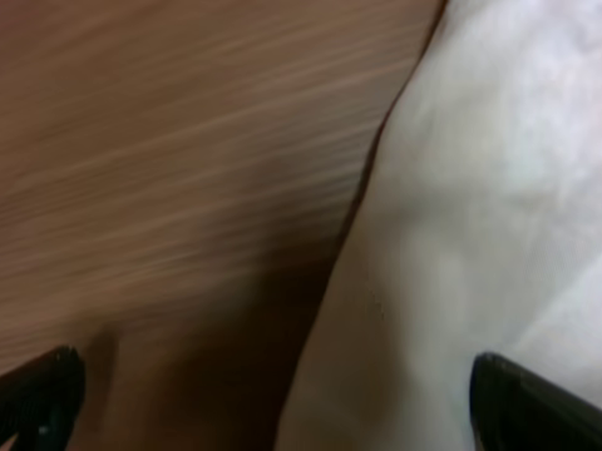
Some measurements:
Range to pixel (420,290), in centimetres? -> about 10.5 cm
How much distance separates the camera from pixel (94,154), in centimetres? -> about 12.0 cm
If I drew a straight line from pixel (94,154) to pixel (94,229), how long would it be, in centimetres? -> about 2.3 cm
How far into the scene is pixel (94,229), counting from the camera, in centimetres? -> about 11.8 cm
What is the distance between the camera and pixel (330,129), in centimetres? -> about 11.3 cm
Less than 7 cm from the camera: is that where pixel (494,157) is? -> no
